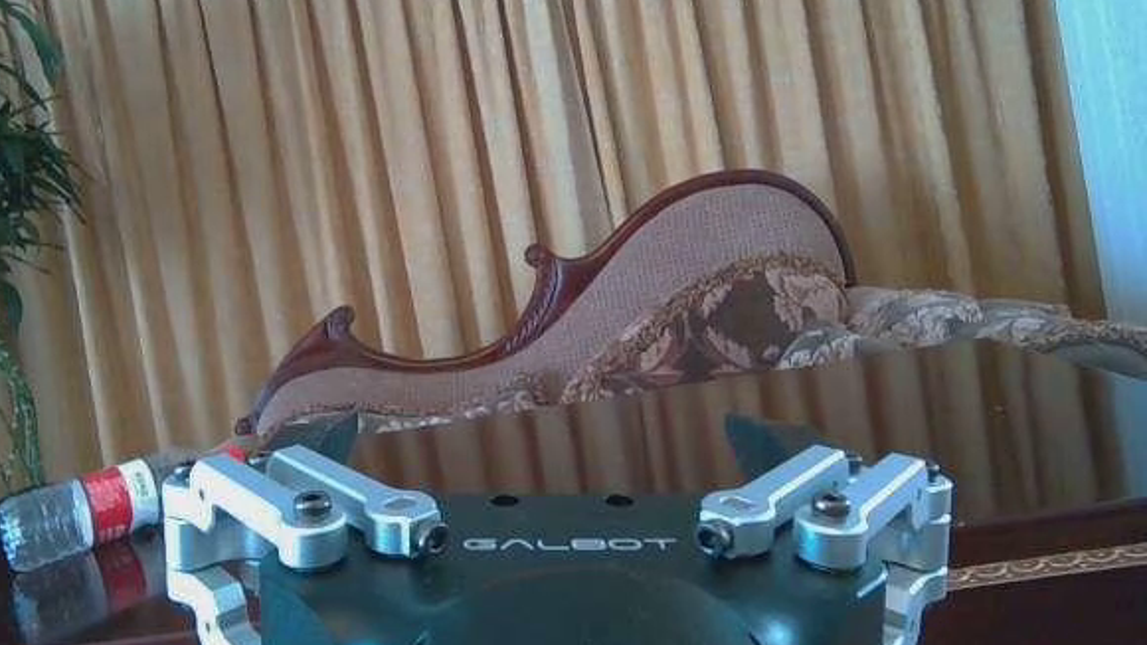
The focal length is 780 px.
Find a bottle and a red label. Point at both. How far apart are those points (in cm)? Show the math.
Bottle: pixel (54, 521), depth ≈ 64.2 cm
Red label: pixel (107, 489), depth ≈ 67.6 cm
Difference across the image ≈ 3.2 cm
Depth difference = 67.6 - 64.2 = 3.4 cm
Straight-line distance = sqrt(difference across the image^2 + depth difference^2) = sqrt(3.2^2 + 3.4^2) = 4.7 cm
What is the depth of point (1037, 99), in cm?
247.9
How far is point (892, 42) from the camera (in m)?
2.533
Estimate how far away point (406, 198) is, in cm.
261.0
